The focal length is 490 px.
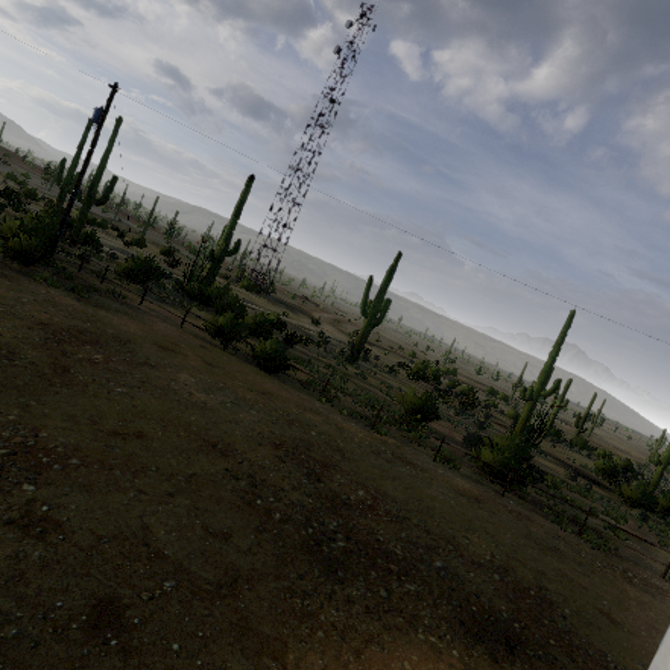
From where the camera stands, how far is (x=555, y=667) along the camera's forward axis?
7773 millimetres

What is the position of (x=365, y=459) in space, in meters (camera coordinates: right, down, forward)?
(0.85, 3.59, 14.17)

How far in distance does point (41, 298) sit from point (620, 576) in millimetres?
19726

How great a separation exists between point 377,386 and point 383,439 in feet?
50.4

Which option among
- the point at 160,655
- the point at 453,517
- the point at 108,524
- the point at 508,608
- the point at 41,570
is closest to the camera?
the point at 160,655

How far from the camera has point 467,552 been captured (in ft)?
34.7

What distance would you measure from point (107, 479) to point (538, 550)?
35.4 feet

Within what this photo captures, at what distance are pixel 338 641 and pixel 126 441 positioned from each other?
197 inches

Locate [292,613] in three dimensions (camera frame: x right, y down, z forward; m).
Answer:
(-0.55, 3.51, 6.25)

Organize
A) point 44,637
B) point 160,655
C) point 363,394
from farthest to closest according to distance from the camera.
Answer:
point 363,394
point 160,655
point 44,637

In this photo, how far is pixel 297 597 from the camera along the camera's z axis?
21.6 feet

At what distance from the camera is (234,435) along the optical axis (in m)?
11.3

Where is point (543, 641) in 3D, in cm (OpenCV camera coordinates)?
(344, 509, 833)

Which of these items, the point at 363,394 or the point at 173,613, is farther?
the point at 363,394

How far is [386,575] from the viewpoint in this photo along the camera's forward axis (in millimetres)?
8223

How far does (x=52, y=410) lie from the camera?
28.6 feet

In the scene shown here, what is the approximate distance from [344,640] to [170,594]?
222 cm

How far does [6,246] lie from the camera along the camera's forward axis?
19.9m

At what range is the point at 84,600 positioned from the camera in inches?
199

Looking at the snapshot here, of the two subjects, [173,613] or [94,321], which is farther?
[94,321]

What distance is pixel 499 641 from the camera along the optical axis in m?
7.78

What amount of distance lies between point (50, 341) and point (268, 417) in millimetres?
6084

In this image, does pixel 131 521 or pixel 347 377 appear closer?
pixel 131 521
